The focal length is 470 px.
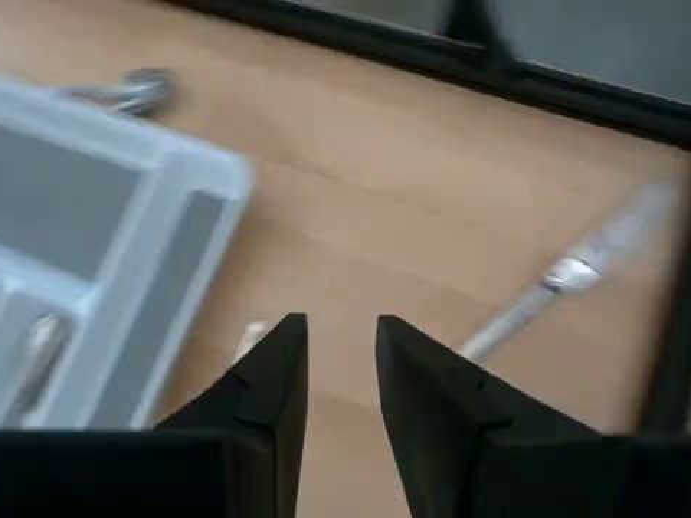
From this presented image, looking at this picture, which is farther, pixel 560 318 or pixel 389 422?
pixel 560 318

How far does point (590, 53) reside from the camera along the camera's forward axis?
351 millimetres

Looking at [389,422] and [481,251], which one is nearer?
[389,422]

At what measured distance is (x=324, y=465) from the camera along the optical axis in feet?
0.97

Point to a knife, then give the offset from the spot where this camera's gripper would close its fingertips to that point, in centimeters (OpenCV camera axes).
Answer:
[590,266], offset (16.3, -1.3, 22.0)

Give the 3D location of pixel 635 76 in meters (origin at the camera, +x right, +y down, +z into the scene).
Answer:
(0.203, -0.128, 0.348)

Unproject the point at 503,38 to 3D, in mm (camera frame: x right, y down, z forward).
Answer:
(110, -155, 339)

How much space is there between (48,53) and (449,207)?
0.36 m

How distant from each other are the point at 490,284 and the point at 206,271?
7.65 inches

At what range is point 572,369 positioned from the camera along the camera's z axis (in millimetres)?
314

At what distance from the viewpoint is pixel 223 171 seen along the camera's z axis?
30.4 centimetres

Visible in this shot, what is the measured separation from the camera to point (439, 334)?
31.8 centimetres

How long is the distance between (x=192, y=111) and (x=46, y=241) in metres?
0.15

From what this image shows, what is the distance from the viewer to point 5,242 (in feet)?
1.09

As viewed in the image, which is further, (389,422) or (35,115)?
(35,115)

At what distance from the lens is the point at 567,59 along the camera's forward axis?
349 mm

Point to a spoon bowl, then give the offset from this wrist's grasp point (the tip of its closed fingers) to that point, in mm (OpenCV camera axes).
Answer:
[137,89], offset (-160, -149, 235)

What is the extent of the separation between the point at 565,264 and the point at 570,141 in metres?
0.09

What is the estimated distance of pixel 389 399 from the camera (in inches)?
3.76
